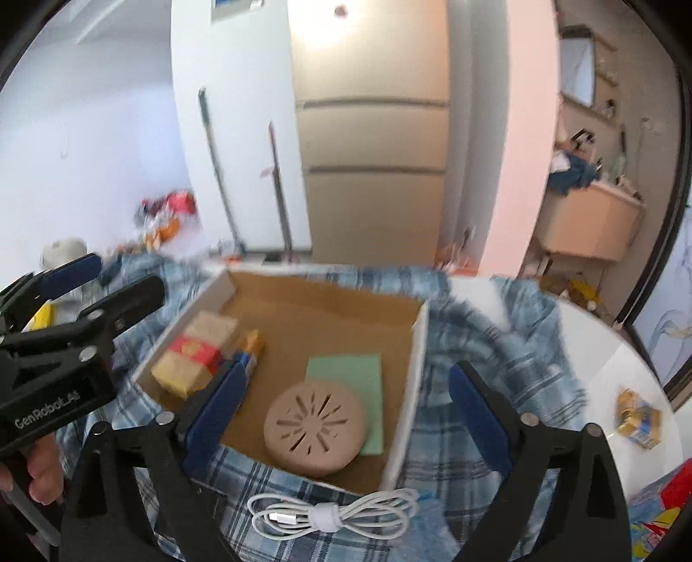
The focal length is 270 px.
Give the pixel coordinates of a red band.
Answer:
(195,350)

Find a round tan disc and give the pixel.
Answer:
(313, 426)

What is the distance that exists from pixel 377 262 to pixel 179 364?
3.260ft

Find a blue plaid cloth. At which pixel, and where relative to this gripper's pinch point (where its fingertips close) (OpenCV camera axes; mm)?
[498,337], offset (137, 8, 81)

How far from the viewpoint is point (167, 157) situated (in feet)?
7.78

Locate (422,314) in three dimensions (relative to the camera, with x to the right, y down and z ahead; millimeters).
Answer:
(74, 24, 247)

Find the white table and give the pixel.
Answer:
(614,376)

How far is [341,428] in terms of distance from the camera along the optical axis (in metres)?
0.18

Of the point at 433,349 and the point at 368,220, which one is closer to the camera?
the point at 433,349

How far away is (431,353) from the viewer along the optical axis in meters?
0.25

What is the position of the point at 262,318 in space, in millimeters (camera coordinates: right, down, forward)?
(-97, 34, 299)

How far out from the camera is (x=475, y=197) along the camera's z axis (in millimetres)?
1172

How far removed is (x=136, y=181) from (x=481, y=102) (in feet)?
10.40

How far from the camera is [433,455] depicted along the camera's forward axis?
178 mm

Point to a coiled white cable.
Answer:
(328, 514)

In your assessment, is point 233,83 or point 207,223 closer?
point 233,83

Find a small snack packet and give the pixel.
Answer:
[639, 417]

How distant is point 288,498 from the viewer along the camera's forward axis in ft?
0.46

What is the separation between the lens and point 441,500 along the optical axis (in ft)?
0.48

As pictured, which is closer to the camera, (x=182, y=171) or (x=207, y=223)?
(x=207, y=223)

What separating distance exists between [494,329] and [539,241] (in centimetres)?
123.2

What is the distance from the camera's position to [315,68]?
649 mm

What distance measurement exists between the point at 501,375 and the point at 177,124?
3726 millimetres
